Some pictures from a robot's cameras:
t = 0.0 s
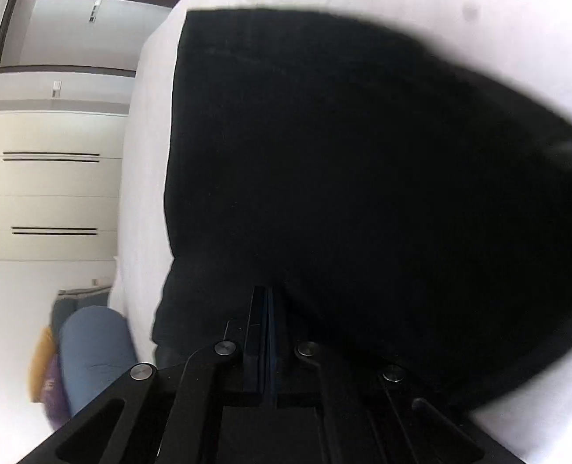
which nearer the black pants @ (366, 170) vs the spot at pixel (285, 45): the black pants @ (366, 170)
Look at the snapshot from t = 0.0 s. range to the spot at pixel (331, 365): 7.2 centimeters
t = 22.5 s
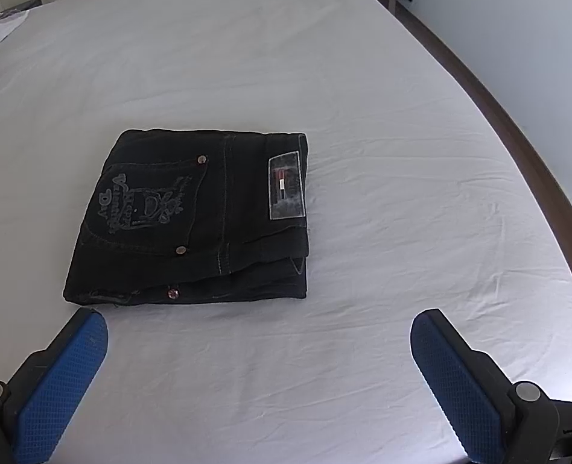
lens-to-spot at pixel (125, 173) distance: 41.4 centimeters
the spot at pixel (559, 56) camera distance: 100.3 centimeters
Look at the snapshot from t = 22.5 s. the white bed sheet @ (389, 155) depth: 45.8 centimeters
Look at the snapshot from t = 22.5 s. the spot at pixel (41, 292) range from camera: 36.1 centimeters
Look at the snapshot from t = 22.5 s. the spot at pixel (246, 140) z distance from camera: 42.9 centimeters
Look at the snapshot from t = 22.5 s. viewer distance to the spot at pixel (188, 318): 33.9 centimeters
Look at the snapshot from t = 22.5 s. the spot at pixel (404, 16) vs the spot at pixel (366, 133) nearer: the spot at pixel (366, 133)
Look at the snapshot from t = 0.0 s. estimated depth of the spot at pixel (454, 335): 7.2 centimeters
